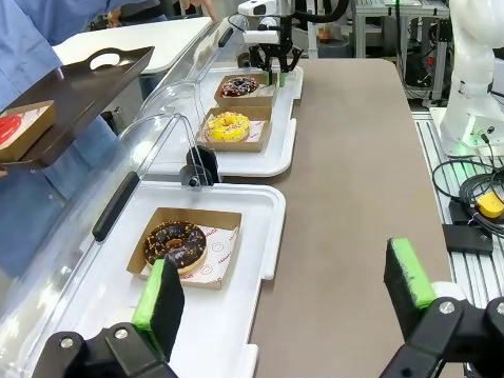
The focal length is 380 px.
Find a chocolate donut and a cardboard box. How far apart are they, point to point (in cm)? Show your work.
Chocolate donut: pixel (178, 239), depth ~ 54.3 cm
Cardboard box: pixel (228, 221), depth ~ 57.8 cm
Gap in the image plane ~ 7.5 cm
Depth gap = 57.8 - 54.3 = 3.5 cm
Straight-line distance = sqrt(gap in the image plane**2 + depth gap**2) = sqrt(7.5**2 + 3.5**2) = 8.3 cm
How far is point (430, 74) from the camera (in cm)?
242.8
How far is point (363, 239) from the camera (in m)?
0.540
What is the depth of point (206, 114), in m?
0.838
